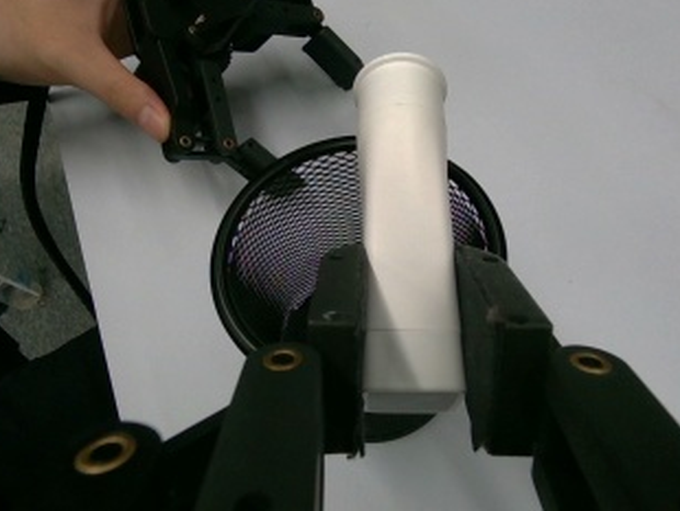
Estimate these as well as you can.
If the robot kept only the left half of the image, would the white stick @ (12, 284) still be visible?
(A) no (B) yes
=> B
If this photo were rotated 90 degrees clockwise, would the white tube @ (415, 380) be below or above the white stick @ (12, 284)?
(A) below (B) above
=> A
If the white tube @ (415, 380) gets picked up only if it is not closer to the camera than the white stick @ (12, 284), does the white tube @ (415, 380) get picked up?
(A) yes (B) no
=> B
